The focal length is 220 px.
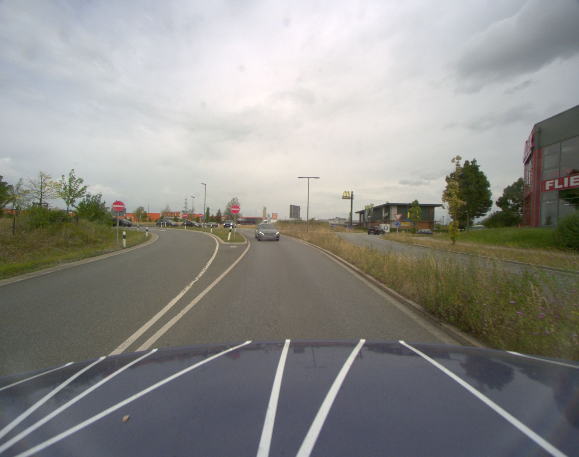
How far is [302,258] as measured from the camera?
10562 millimetres

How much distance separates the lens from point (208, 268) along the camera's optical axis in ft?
27.9

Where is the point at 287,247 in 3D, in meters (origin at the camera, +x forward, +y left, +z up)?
(14.59, 0.15, -1.27)

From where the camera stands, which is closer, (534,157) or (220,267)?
(220,267)

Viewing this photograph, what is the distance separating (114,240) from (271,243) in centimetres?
1364

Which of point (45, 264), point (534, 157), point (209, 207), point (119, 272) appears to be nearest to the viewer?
point (119, 272)

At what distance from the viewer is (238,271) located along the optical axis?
25.6ft

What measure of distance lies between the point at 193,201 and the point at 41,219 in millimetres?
37477

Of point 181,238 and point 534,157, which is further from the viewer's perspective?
point 534,157

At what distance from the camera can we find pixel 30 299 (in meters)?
5.25

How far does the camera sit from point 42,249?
12438 millimetres

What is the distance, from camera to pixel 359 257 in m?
9.86

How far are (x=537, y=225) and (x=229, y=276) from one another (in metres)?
31.3

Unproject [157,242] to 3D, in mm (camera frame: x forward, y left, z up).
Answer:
(18713, 11171, -1170)

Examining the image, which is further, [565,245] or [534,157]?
[534,157]

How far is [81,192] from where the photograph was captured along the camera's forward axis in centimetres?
2624

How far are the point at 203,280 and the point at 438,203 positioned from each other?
260ft

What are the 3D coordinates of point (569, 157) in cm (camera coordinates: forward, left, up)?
(2262, -2842, 719)

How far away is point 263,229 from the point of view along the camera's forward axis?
68.0ft

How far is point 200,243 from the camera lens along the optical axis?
682 inches

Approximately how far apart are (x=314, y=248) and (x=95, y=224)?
24416mm

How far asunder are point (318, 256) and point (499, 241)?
56.1ft

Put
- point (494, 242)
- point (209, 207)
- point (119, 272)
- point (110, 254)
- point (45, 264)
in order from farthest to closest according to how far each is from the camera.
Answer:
point (209, 207) > point (494, 242) > point (110, 254) > point (45, 264) > point (119, 272)
